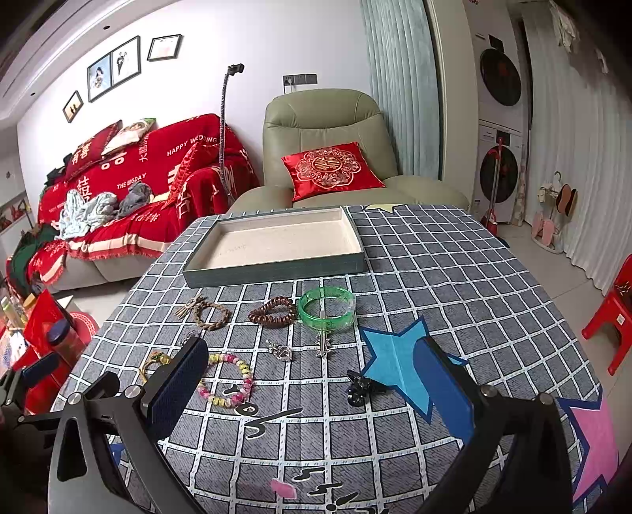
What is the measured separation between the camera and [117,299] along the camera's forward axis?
49.81 inches

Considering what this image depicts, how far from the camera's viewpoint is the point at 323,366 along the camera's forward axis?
0.789ft

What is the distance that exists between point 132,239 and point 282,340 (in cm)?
119.1

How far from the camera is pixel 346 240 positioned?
1.505 ft

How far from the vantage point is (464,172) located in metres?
1.13

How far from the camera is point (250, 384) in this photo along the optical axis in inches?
8.79

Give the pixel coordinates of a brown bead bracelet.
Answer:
(273, 312)

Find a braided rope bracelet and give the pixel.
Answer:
(211,314)

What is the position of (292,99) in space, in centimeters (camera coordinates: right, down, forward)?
(-9.9, -102.8, 119.9)

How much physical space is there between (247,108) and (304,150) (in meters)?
0.77

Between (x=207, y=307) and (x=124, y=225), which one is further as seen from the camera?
(x=124, y=225)

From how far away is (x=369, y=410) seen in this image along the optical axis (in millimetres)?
193

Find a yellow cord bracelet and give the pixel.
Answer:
(156,359)

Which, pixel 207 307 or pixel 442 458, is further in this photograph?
pixel 207 307

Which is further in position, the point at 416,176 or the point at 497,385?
the point at 416,176

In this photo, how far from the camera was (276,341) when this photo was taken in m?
0.27

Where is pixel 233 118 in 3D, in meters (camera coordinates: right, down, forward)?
(-0.580, -1.159, 1.528)

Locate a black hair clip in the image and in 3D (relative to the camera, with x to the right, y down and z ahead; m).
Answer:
[360, 388], at (0.046, 0.108, 0.201)

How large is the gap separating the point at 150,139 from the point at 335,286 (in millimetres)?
1838

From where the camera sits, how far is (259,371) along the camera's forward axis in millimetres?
241

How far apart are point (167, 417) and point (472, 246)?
0.52 m

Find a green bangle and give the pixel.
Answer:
[326,312]

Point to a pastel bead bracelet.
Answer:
(229, 382)
